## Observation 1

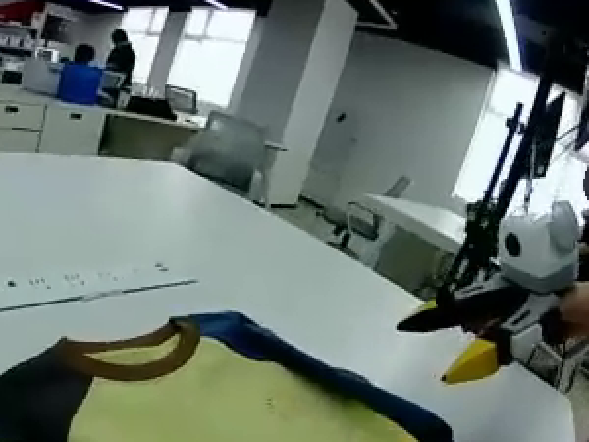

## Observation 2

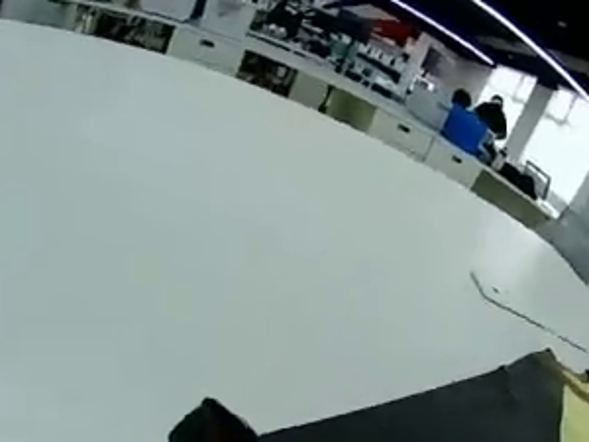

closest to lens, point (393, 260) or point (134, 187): Point (134, 187).
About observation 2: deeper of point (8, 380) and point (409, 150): Point (409, 150).
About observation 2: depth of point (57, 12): 1941 mm.
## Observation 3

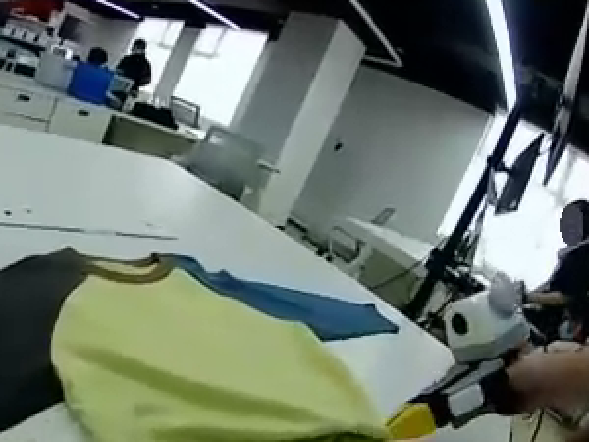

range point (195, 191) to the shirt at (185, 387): 793 mm.
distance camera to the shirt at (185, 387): 274 mm.
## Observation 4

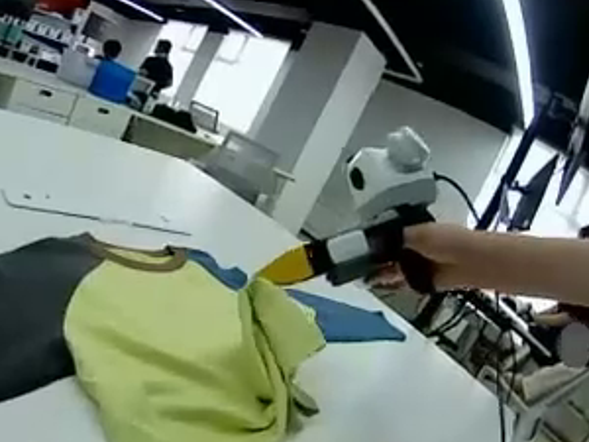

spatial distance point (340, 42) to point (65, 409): 4901 mm.
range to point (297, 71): 4740 mm.
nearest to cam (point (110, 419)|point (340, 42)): Point (110, 419).
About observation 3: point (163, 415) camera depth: 241 mm.
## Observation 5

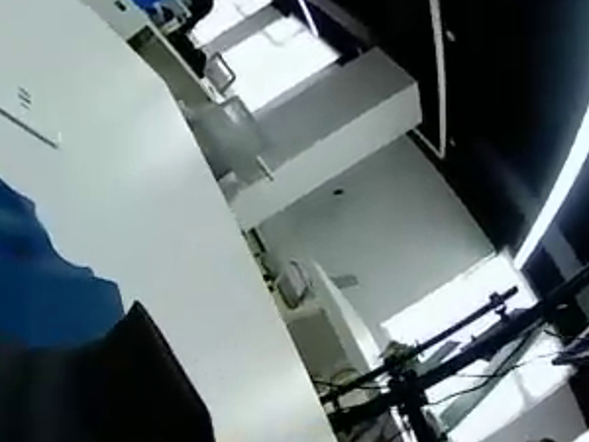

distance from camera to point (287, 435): 362 mm.
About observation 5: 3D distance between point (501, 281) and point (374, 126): 2319 mm.
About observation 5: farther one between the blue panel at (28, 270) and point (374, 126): Point (374, 126).
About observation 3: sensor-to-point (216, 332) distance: 392 mm.
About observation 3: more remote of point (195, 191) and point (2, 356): Point (195, 191).
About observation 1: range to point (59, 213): 553 mm.
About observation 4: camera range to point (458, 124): 5013 mm.
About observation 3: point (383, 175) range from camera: 5204 mm.
